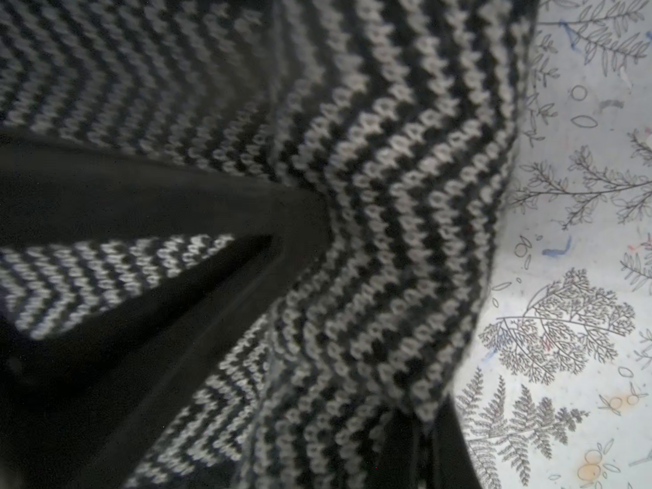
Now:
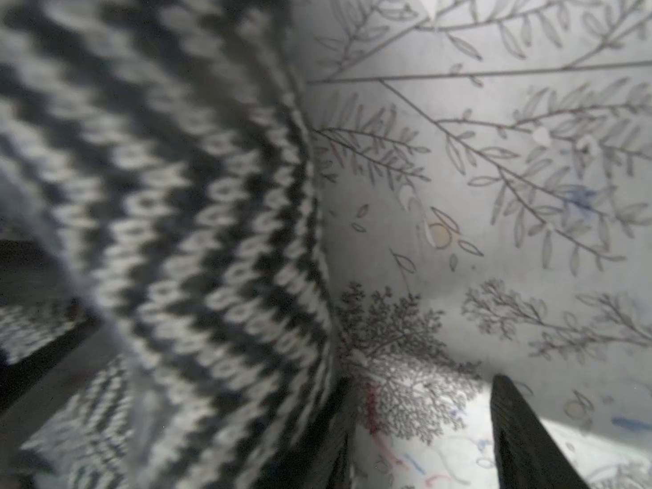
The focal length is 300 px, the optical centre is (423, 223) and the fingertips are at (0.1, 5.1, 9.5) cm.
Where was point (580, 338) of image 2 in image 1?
[522, 196]
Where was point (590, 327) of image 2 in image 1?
[527, 187]
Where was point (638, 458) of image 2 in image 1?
[558, 277]
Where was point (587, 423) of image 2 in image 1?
[528, 258]
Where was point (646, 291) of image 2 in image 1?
[555, 158]
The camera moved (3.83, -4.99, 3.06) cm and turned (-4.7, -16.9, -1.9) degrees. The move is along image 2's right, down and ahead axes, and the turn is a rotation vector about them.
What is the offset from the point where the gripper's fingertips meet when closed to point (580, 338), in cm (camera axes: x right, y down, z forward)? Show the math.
In image 1: (522, 196)
Lens distortion: small
Corrected for the turn = (522, 196) rotated by (4.7, 16.9, 1.9) degrees = (638, 170)
Parallax in y = 170 - 338 = -168 px
Pixels from centre = 170 - 223 = -53 px
Depth = (focal length · move down - pixels from centre · move ahead) / parallax = (300 · (-4.99) - (-53) · 3.06) / (-168) = (-1497 - (-162.18)) / (-168) = -1334.82 / (-168) = 7.9 cm
Right of the camera ≈ 4.2 cm
Down from the camera ≈ 2.9 cm
Offset = (right, down, depth) - fingertips = (4.2, 2.9, 7.9) - (0.1, 5.1, 9.5) = (4.1, -2.2, -1.6) cm
Would closing now pinch that exact spot? no
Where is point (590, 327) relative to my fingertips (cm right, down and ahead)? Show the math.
In image 1: (527, 187)
Lens distortion: small
Corrected for the turn = (527, 187) rotated by (4.7, 16.9, 1.9) degrees = (646, 159)
Parallax in y = 159 - 327 = -168 px
Pixels from centre = 159 - 223 = -64 px
Depth = (focal length · move down - pixels from centre · move ahead) / parallax = (300 · (-4.99) - (-64) · 3.06) / (-168) = (-1497 - (-195.84)) / (-168) = -1301.16 / (-168) = 7.7 cm
Right of the camera ≈ 4.3 cm
Down from the camera ≈ 2.5 cm
Offset = (right, down, depth) - fingertips = (4.3, 2.5, 7.7) - (0.1, 5.1, 9.5) = (4.2, -2.6, -1.8) cm
Would closing now pinch that exact spot? no
